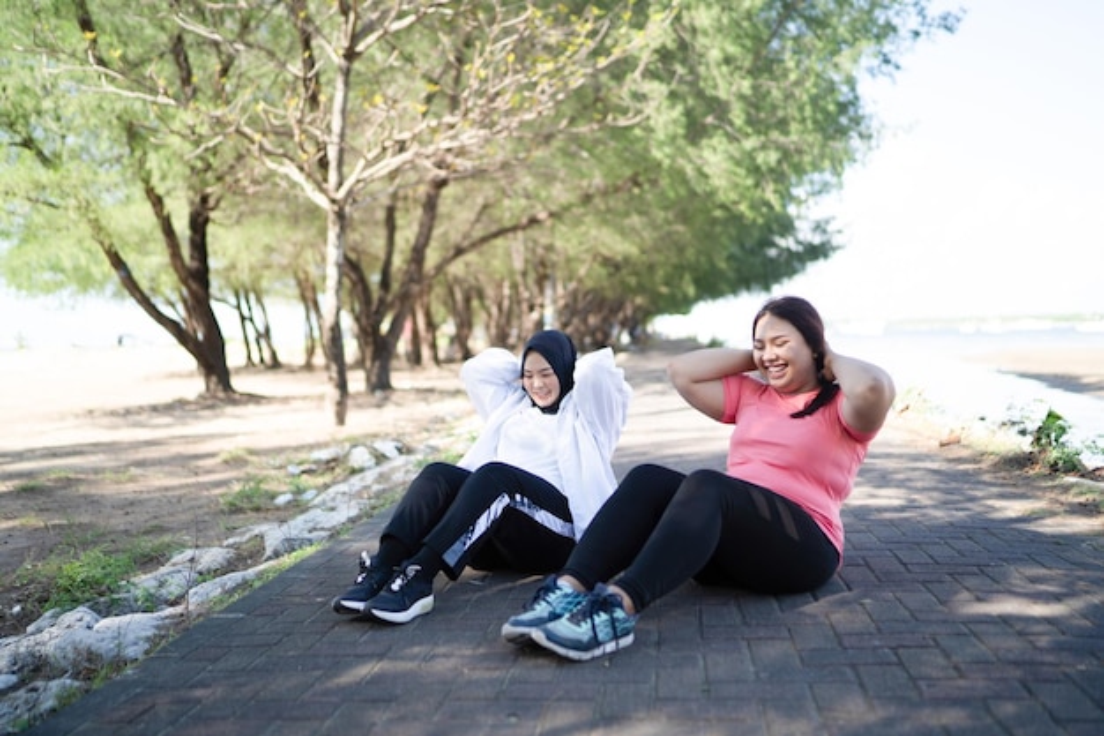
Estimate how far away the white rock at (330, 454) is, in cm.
998.4
